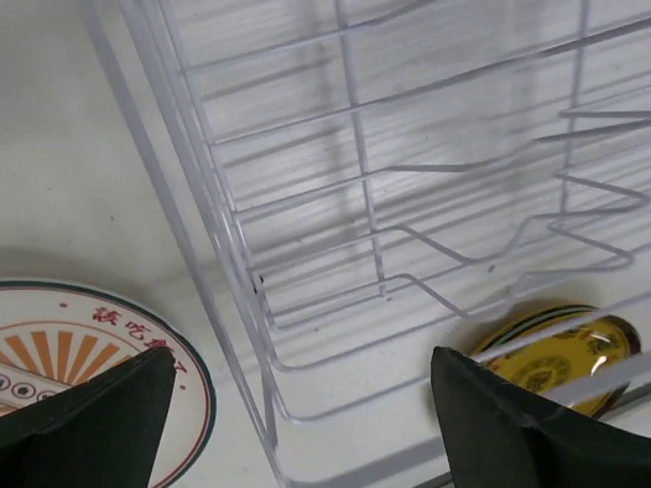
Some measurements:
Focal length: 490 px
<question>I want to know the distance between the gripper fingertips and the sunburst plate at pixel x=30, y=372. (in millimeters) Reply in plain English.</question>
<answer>The distance from the fingertips to the sunburst plate at pixel x=30, y=372 is 171 millimeters.</answer>
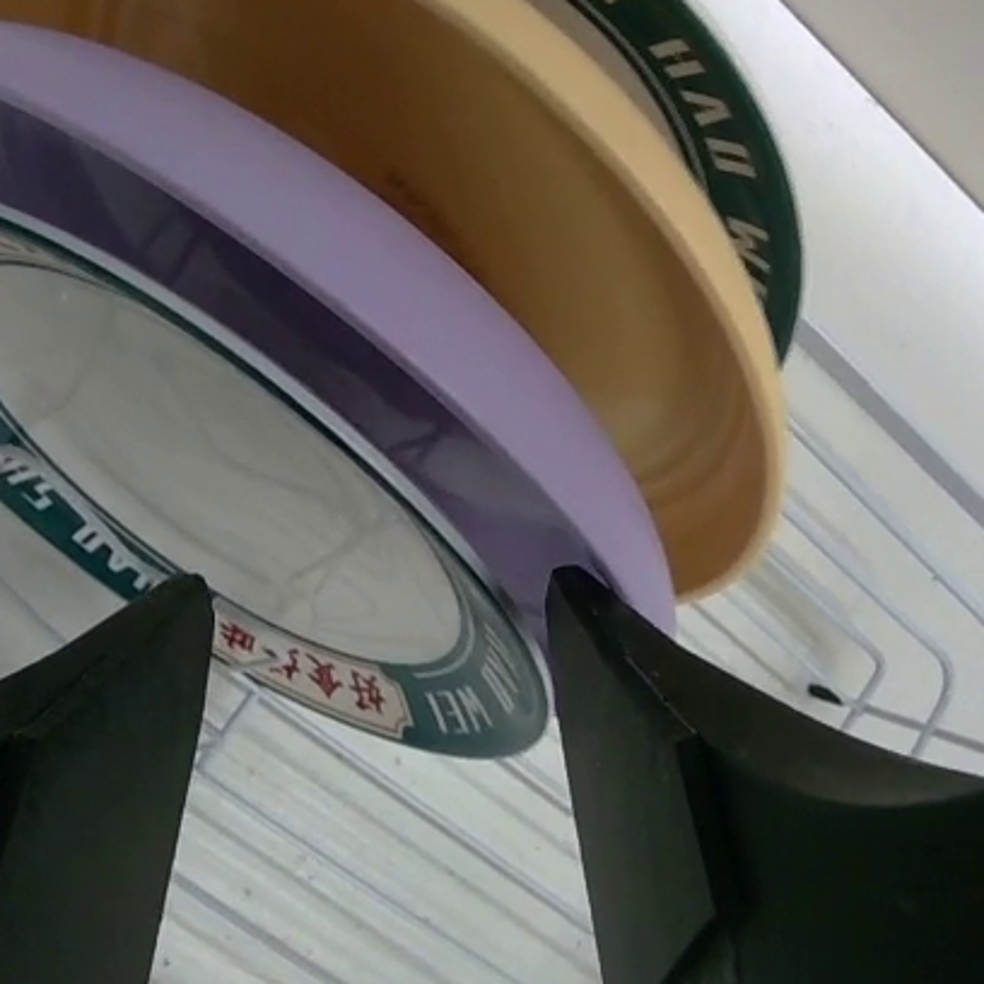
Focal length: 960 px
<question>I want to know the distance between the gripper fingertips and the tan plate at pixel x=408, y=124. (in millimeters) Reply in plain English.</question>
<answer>The distance from the fingertips to the tan plate at pixel x=408, y=124 is 88 millimeters.</answer>
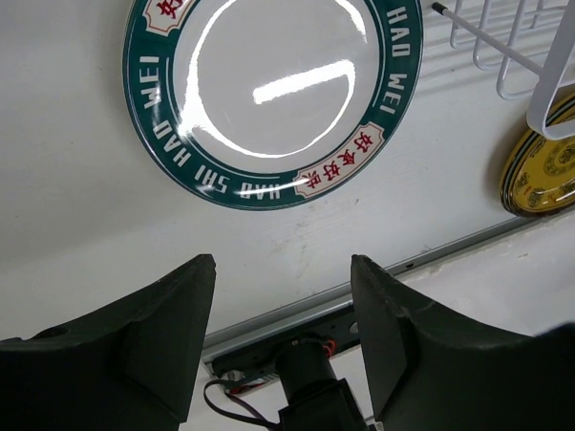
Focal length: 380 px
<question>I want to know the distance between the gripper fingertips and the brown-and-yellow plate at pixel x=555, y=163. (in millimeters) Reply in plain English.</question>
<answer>The distance from the fingertips to the brown-and-yellow plate at pixel x=555, y=163 is 360 millimeters.</answer>
